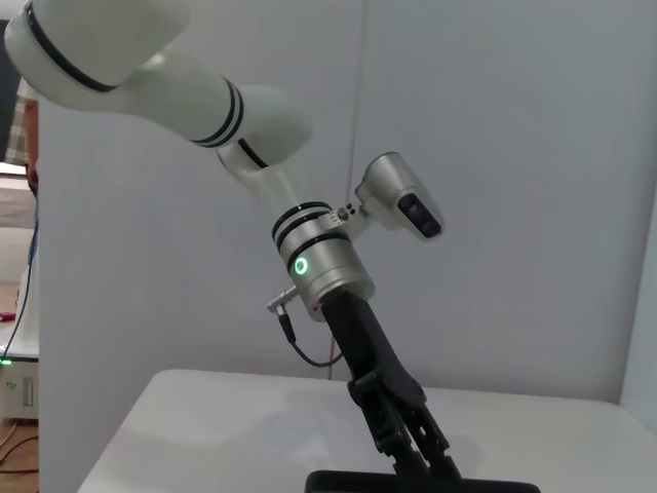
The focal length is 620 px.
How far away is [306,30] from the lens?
69.9 cm

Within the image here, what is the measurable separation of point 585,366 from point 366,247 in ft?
1.036

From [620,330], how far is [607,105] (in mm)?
275

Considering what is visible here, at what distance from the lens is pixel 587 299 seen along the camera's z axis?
0.770 metres

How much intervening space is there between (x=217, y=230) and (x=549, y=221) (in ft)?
1.308

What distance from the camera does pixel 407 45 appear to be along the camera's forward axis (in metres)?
0.703

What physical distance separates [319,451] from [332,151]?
335 mm

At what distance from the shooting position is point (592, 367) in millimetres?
787

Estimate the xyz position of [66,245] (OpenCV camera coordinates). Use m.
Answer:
(-0.320, -0.003, 0.745)

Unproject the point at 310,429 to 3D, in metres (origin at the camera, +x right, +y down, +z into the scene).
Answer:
(-0.025, 0.183, 0.628)

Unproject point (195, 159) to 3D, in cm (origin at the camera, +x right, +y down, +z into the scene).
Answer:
(-16.3, -10.3, 72.7)

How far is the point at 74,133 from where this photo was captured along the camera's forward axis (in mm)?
719

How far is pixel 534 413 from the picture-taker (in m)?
0.739

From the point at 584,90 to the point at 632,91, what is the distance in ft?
0.181

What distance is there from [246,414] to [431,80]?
0.421 meters

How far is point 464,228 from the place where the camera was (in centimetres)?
74.9

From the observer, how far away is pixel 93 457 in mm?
796

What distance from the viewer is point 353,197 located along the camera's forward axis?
73.7cm
